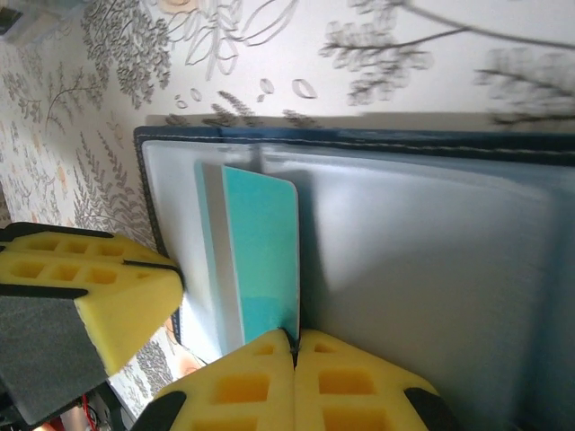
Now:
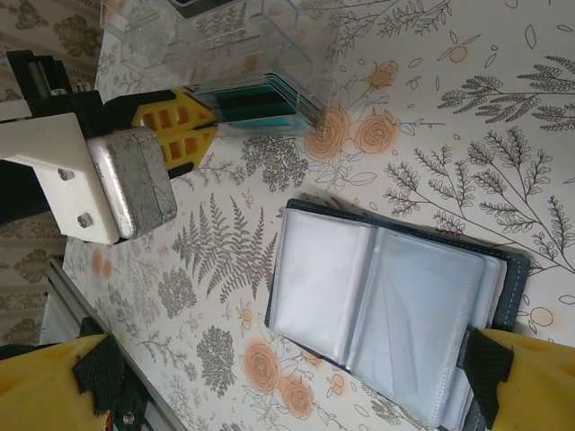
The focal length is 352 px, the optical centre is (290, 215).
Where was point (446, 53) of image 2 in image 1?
out of view
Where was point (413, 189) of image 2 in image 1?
[400, 3]
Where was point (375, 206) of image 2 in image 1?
[307, 87]
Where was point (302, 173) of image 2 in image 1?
[164, 54]
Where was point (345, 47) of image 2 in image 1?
out of view
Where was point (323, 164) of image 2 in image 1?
[190, 17]
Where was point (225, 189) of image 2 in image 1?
[90, 120]
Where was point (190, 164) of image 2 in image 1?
moved
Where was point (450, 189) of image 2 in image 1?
out of view
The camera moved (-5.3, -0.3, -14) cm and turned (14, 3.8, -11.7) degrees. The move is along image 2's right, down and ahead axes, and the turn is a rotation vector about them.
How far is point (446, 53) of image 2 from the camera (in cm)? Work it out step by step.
Same point in image 1: out of view, so can't triangulate
Estimated depth ~ 20.6 cm
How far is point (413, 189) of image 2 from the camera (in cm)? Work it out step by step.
Same point in image 1: (400, 3)
Lens distortion: small
Without the rotation = (400, 3) rotated by (-14, -3.8, 11.7) degrees = (393, 130)
Shift in y = 130 - 189 = -59 px
Pixels from centre = 130 - 215 = -85 px
Depth = (focal length * move down - pixels from centre * move ahead) / shift = (352 * (-0.3) - (-85) * (-14)) / (-59) = (-105.6 - 1190) / (-59) = -1295.6 / (-59) = 22.0 cm
